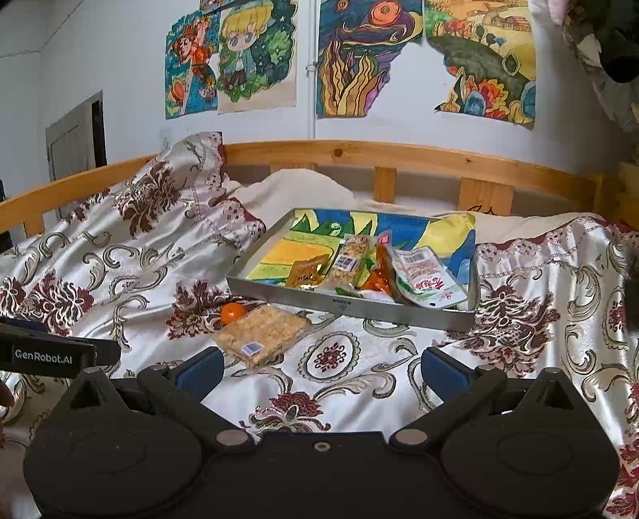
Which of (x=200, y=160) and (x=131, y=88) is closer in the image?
(x=200, y=160)

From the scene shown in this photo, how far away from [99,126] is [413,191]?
1335 mm

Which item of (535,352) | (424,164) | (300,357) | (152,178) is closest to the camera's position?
(535,352)

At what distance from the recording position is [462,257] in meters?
0.44

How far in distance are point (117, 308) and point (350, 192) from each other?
491 millimetres

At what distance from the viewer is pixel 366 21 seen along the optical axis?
0.56 m

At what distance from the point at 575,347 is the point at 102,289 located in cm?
65.3

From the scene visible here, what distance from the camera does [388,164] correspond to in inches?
24.38

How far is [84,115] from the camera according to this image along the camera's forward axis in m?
0.99

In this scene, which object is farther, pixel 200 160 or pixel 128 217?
pixel 200 160

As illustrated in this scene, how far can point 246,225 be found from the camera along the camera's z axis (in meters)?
0.56

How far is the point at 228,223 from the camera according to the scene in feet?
1.84

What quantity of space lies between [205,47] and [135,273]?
2.376 feet

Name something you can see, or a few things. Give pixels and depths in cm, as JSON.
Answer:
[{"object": "tray", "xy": [351, 305], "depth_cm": 37.3}]

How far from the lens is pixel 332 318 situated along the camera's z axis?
0.39 m

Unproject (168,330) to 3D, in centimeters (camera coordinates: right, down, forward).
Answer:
(-19.7, 9.0, 35.4)

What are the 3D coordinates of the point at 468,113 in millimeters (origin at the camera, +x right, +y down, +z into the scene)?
(328, -329, 565)

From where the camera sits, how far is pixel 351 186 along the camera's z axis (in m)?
0.68
